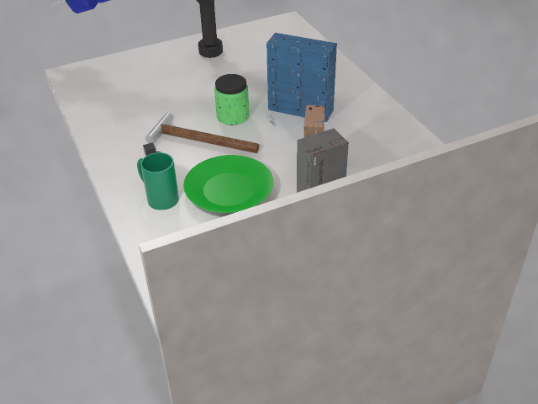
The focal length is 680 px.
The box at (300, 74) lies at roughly 1.74 m from the camera.
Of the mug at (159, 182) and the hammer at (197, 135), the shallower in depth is the mug.
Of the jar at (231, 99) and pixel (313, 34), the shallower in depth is the jar at (231, 99).
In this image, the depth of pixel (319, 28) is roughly 3.61 m.
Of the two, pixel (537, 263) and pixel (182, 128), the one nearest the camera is pixel (182, 128).
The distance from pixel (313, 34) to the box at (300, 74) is 0.48 m.
